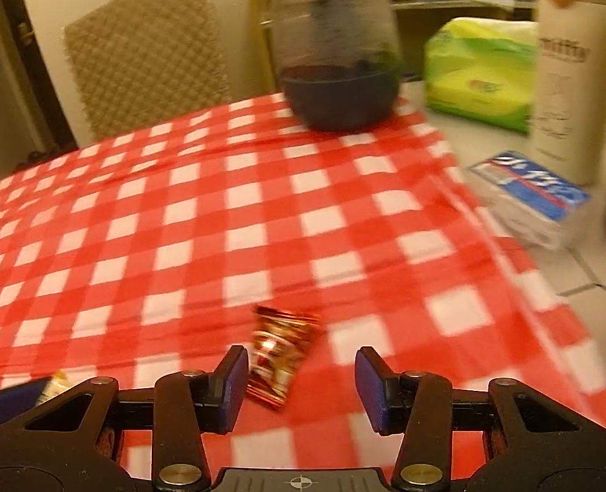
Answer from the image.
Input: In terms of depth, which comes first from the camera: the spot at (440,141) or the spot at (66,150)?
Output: The spot at (440,141)
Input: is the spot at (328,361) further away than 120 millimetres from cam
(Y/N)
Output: Y
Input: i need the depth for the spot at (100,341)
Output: Around 233 millimetres
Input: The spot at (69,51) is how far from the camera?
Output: Around 890 millimetres
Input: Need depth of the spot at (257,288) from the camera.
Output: Around 246 millimetres
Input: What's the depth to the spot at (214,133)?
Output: Around 448 millimetres
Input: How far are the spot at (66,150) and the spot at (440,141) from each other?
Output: Around 3245 millimetres
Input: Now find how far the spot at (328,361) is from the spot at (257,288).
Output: Around 69 millimetres
